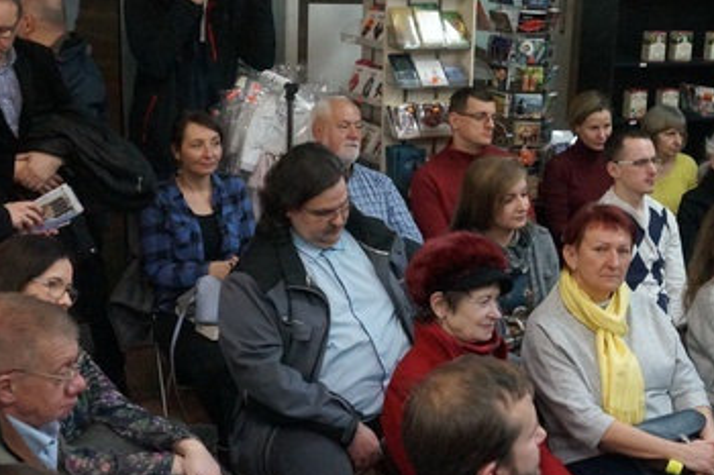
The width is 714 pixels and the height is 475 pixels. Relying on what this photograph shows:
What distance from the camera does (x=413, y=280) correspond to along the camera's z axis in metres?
3.53

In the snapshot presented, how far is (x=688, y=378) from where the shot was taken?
3.75 m

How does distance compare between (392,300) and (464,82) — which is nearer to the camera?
(392,300)

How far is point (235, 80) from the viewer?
5.88 meters

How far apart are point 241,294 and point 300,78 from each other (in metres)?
3.00

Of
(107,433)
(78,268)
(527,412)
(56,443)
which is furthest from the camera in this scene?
(78,268)

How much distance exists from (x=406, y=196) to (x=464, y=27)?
1026 mm

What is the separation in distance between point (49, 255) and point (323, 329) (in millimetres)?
931

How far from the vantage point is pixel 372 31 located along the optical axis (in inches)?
240

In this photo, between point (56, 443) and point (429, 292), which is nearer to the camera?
point (56, 443)

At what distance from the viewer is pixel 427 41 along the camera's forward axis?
5988 millimetres

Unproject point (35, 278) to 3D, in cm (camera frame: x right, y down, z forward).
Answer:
(-77, 10, 311)

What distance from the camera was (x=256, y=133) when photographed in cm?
558

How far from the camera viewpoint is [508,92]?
645 centimetres

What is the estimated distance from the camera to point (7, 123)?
460 cm

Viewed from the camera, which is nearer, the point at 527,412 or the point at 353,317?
the point at 527,412

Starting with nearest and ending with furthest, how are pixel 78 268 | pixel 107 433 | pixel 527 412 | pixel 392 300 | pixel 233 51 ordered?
pixel 527 412, pixel 107 433, pixel 392 300, pixel 78 268, pixel 233 51

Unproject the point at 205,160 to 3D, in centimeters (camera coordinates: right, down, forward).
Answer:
(-56, -29, 476)

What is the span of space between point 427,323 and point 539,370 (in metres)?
0.35

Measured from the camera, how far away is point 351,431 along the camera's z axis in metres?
3.69

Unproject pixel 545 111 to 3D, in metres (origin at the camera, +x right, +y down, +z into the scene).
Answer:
(0.99, -0.67, 6.53)

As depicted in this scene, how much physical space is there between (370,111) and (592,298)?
2.72 metres

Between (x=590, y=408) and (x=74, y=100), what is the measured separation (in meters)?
2.59
